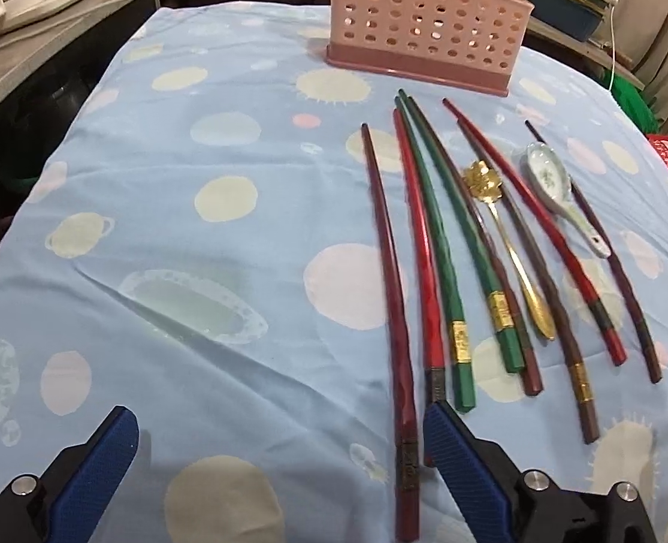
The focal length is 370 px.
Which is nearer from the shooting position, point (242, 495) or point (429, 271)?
point (242, 495)

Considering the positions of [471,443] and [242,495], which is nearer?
[471,443]

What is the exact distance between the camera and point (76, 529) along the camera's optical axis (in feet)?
0.175

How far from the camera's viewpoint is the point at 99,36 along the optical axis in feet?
1.346

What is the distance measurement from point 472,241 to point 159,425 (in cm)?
17.6

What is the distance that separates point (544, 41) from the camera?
620 millimetres

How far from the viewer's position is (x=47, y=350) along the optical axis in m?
0.131

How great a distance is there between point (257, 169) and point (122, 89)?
19.7cm

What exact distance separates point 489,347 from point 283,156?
158 mm

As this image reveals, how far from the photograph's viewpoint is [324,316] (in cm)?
15.8

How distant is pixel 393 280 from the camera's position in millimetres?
171

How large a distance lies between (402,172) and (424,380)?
0.421 ft

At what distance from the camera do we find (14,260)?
157 mm

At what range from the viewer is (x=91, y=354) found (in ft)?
0.439

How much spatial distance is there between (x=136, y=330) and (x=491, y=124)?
11.72 inches

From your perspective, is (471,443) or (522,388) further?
(522,388)

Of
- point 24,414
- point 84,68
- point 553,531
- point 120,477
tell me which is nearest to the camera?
point 553,531

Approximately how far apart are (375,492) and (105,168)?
24.1cm

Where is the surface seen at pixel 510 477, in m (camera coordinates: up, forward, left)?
(-0.048, 0.072, -0.045)

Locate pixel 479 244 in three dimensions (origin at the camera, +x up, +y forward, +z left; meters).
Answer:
(0.015, 0.189, -0.079)

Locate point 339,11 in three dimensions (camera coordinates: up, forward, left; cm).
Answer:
(22.7, 26.5, -1.5)

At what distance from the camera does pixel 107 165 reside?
0.673 ft

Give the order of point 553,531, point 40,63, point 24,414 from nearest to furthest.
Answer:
1. point 553,531
2. point 24,414
3. point 40,63
